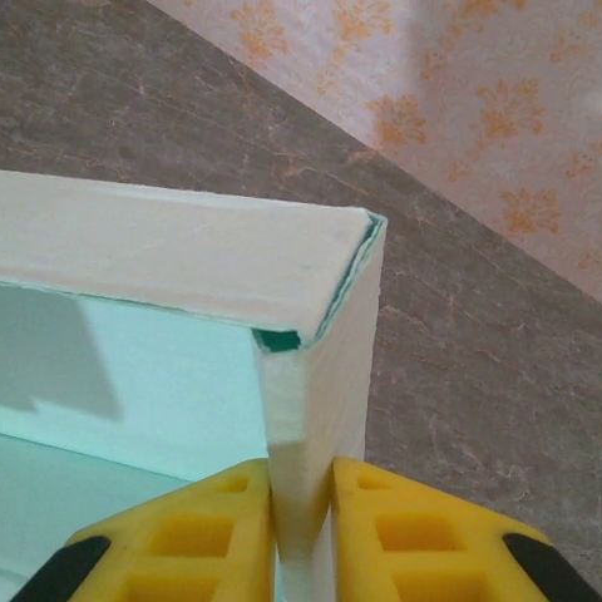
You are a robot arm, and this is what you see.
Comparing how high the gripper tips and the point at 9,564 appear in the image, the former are higher.
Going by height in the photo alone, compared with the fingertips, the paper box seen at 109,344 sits higher.
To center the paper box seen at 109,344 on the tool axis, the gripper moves 54 millimeters left and 1 millimeter up.
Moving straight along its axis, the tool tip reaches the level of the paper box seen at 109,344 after 48 millimeters.
